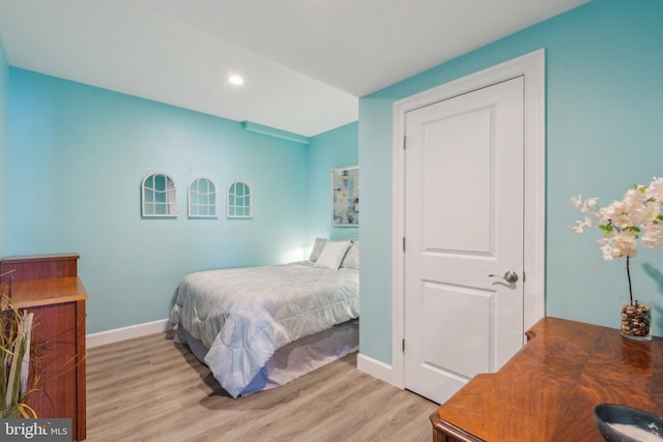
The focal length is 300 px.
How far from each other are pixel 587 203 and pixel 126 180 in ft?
12.8

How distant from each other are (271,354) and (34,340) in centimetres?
135

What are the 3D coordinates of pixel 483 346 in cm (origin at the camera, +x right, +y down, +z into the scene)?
(94, 78, 184)

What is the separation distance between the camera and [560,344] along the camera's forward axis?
119 centimetres

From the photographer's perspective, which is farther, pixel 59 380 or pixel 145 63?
pixel 145 63

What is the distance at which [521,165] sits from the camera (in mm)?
1692

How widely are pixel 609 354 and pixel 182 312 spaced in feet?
10.6

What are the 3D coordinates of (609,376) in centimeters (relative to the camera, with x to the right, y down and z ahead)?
(87, 48, 92)

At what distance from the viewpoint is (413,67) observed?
210 centimetres

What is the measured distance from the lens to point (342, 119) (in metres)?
4.14

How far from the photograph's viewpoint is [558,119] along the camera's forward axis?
157 cm

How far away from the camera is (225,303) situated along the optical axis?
7.94ft

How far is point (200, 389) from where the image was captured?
2287 mm

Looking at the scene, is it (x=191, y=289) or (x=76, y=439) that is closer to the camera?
(x=76, y=439)

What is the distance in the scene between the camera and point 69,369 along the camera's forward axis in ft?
5.38

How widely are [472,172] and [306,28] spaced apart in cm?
133

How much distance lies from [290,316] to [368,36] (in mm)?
2080

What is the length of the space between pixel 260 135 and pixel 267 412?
3.57m

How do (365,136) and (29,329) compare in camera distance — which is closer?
(29,329)

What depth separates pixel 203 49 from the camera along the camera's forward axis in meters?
2.41

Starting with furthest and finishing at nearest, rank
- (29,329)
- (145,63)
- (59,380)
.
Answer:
(145,63)
(59,380)
(29,329)

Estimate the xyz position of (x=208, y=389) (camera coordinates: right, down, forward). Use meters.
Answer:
(-0.95, 1.30, 2.29)

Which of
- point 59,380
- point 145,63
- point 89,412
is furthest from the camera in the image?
point 145,63
